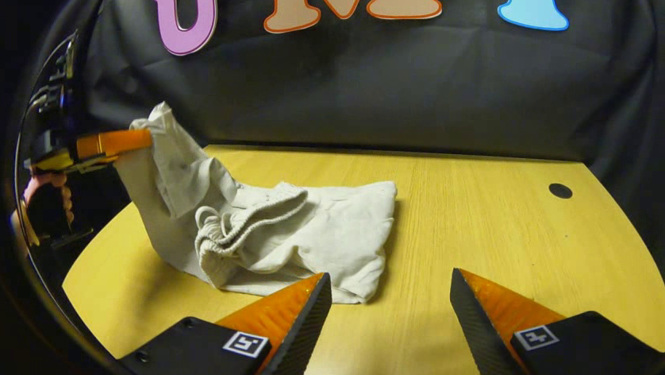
**I need to know if the gathered elastic waist at <243, 220> is closer than 700 millimetres to the camera. Reply YES or NO.**
YES.

**farther from camera: the surface at <373, 67> or the surface at <449, 8>?**
The surface at <373, 67>.

**Say whether the wooden table at <513, 236> is located less than 200 millimetres from the camera that shot this. Reply YES or NO.**
NO.

**Find the depth of the surface at <317, 260>. Use millimeters. A rough figure will do. Don't use digits.**
Two hundred eighty-two millimetres.

**Which one is more distant from the lens: the tabletop at <560, 191> or the surface at <203, 121>?**
The surface at <203, 121>.

**For this image, determine the depth of the surface at <347, 21>. Use millimeters. A rough figure will do. Don't use digits.**
Three hundred ninety-five millimetres.

**How much distance separates the camera from the surface at <424, 71> in millimeters? A rough figure will do. Don't use digits.**
Four hundred twenty-three millimetres.

